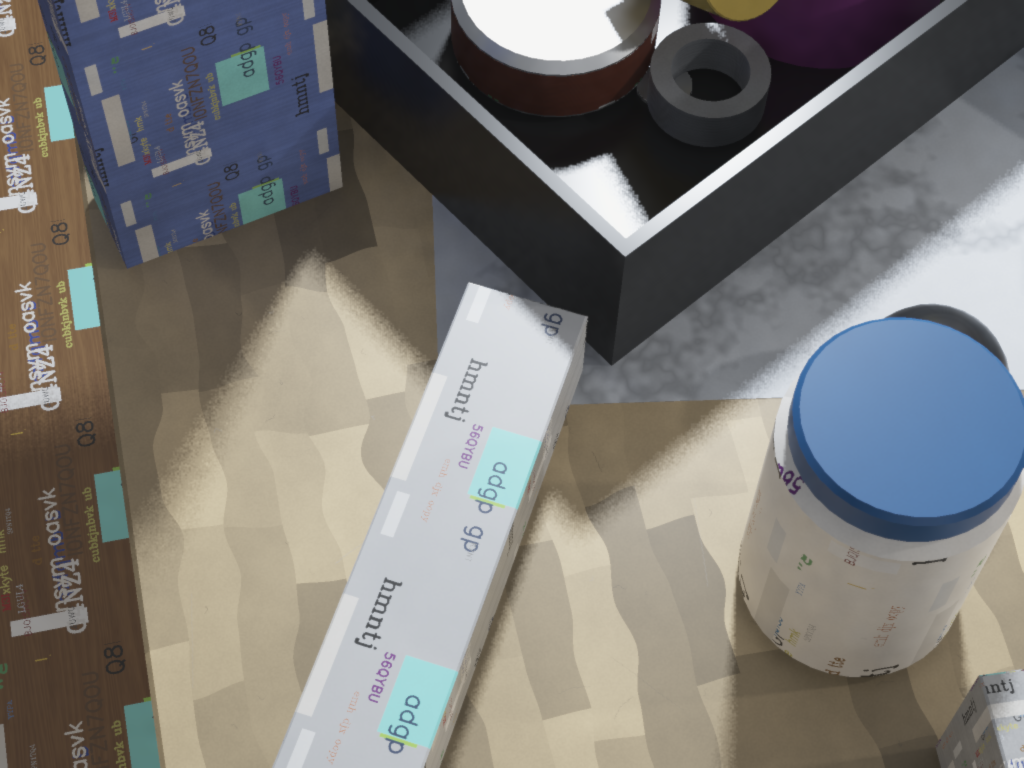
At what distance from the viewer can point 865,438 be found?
595 mm

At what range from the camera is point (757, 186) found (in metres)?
0.724

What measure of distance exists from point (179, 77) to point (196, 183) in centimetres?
6.2

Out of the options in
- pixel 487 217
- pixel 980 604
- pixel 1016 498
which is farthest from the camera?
pixel 487 217

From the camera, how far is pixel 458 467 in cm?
67.9

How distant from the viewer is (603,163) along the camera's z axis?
79.0cm

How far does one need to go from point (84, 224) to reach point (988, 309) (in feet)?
2.996

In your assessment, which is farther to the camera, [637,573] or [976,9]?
[976,9]

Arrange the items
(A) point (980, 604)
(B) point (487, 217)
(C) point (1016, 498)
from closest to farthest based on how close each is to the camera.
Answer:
(C) point (1016, 498)
(A) point (980, 604)
(B) point (487, 217)

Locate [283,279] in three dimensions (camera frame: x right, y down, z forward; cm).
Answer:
(-8.9, -4.1, 76.4)

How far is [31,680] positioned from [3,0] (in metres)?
0.603

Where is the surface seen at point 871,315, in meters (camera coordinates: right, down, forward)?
(0.139, -0.027, 0.760)

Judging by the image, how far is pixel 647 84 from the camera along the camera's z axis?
0.808m

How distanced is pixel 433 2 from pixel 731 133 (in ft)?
0.467

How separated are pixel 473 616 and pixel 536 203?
0.157 m

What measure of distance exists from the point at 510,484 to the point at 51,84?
3.326ft

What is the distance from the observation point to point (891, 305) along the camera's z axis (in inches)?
30.03

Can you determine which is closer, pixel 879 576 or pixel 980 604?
pixel 879 576

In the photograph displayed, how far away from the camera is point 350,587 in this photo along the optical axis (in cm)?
65.5

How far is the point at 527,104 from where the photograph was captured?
0.790m

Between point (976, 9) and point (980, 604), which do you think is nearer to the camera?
point (980, 604)

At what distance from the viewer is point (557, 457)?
0.727 meters

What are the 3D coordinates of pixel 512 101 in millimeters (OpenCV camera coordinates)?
(0, -114, 792)
